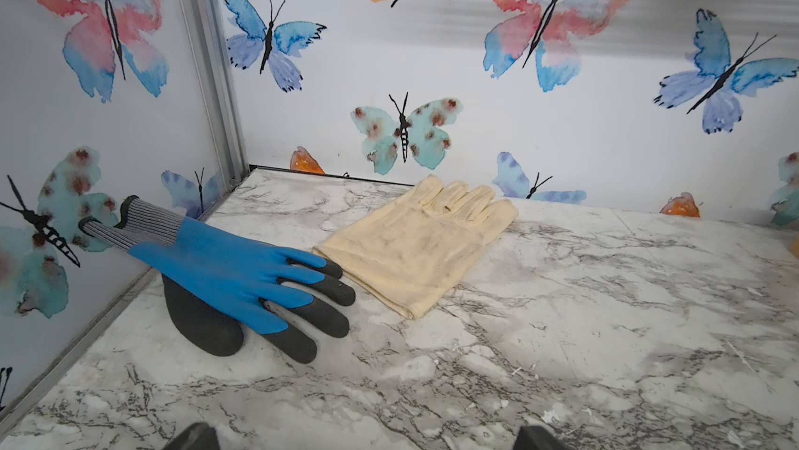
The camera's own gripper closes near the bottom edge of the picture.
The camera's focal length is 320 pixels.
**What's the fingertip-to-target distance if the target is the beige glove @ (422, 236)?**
around 28 centimeters

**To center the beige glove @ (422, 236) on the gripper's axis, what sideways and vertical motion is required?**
right by 6 centimeters / down by 5 centimeters

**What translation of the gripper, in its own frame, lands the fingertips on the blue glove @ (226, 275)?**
left by 12 centimeters / down by 4 centimeters / forward by 17 centimeters

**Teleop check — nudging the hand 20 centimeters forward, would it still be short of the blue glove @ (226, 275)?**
nope

